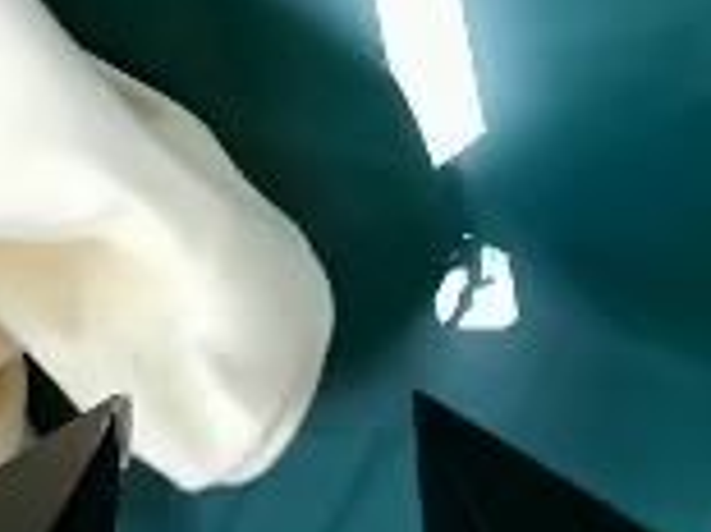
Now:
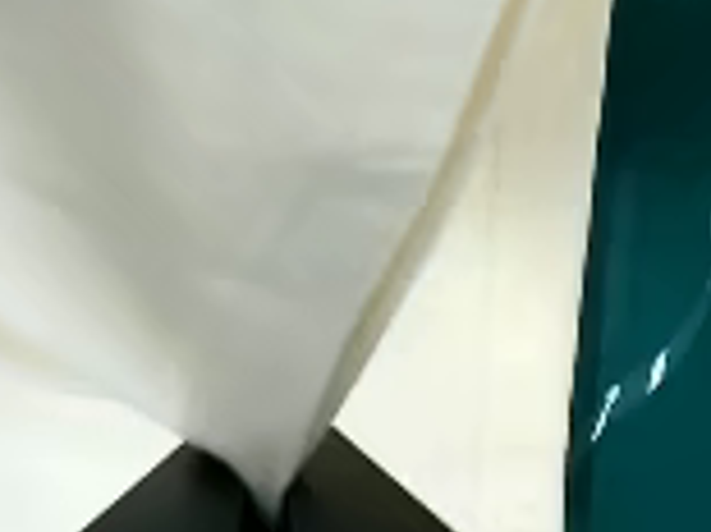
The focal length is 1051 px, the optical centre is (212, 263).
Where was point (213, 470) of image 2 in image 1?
on the gripper
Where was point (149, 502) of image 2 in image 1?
on the gripper
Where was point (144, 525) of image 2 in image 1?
on the gripper
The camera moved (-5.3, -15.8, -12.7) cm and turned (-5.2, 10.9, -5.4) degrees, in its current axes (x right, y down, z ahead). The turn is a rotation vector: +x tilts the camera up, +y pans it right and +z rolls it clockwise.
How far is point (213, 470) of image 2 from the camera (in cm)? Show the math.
In image 1: it moves with the camera, so can't triangulate
Depth ≈ 13.4 cm
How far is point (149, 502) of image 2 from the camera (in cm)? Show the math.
In image 1: it moves with the camera, so can't triangulate
Depth ≈ 12.4 cm
